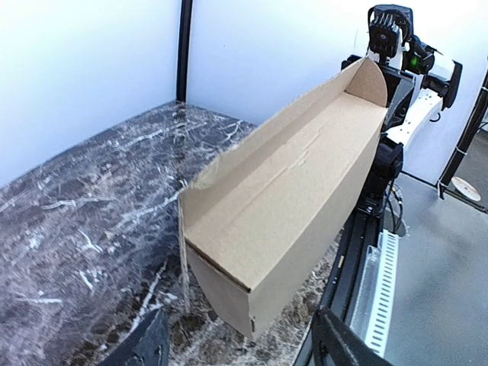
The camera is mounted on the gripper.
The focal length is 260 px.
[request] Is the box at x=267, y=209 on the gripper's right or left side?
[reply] right
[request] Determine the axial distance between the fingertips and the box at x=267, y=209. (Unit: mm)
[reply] ~94 mm
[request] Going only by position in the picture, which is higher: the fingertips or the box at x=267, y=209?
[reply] the box at x=267, y=209
